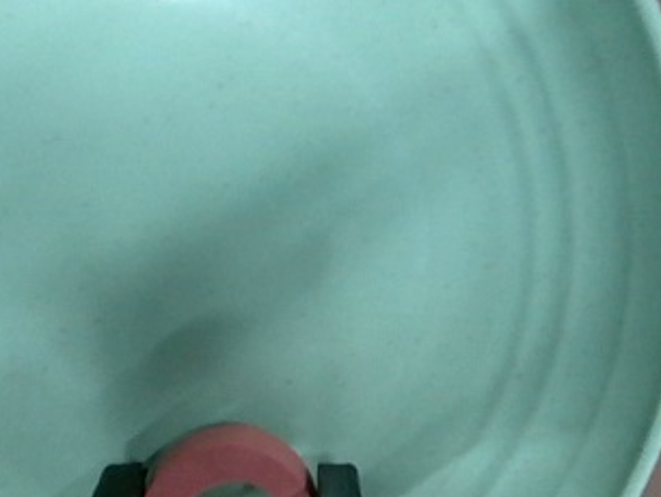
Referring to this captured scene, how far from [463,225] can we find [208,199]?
0.047m

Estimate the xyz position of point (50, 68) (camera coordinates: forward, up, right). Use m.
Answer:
(0.137, 0.030, -0.047)

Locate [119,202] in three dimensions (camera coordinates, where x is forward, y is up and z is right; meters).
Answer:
(0.146, 0.008, -0.037)

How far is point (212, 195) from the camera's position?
0.148 metres

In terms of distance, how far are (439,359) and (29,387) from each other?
0.077 metres

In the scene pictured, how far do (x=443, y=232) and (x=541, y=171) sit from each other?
2.0cm

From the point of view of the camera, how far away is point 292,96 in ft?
0.474

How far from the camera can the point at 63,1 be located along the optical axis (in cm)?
13.4

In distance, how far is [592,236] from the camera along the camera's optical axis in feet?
0.496

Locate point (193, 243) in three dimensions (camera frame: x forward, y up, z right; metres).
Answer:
(0.150, 0.001, -0.025)

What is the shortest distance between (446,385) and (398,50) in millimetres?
65

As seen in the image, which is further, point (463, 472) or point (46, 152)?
point (463, 472)

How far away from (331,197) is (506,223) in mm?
33

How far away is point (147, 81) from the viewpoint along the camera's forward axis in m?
0.140

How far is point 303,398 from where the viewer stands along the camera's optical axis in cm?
16.2

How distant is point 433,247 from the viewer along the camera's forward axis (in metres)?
0.157

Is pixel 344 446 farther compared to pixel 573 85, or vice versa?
pixel 344 446

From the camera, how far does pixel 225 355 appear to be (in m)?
0.157

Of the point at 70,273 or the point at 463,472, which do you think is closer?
the point at 70,273

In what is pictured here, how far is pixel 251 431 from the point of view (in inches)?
5.98
